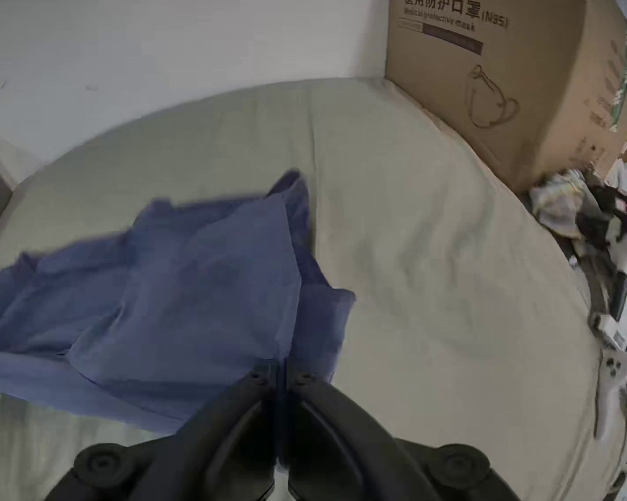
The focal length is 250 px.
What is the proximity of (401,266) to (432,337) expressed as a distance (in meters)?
0.082

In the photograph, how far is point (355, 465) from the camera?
47 millimetres

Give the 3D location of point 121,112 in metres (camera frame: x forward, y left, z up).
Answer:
(0.551, 0.585, 0.448)

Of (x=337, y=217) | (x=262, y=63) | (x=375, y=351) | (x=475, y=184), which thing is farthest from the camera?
(x=262, y=63)

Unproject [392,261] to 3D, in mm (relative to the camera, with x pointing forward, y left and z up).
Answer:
(268, -86, -11)

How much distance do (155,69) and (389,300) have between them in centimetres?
81.0

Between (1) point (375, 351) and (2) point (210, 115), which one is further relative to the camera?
(2) point (210, 115)

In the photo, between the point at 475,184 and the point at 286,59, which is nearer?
the point at 475,184

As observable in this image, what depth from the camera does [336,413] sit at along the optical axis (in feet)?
0.220

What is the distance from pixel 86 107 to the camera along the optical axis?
18.82 inches

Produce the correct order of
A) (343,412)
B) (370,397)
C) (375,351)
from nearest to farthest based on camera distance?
1. (343,412)
2. (370,397)
3. (375,351)

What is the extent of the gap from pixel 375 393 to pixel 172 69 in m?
0.852

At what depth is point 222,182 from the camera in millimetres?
349

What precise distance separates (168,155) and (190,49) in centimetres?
38.8

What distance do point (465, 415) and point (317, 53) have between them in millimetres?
863

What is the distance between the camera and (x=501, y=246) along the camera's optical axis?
286 millimetres

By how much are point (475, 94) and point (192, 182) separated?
0.567 m

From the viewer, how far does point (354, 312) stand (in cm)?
23.3

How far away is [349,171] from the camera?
1.173ft

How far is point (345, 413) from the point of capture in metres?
0.068

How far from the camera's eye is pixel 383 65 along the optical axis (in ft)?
2.195

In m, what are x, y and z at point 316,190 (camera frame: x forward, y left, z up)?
(0.333, -0.004, 0.082)
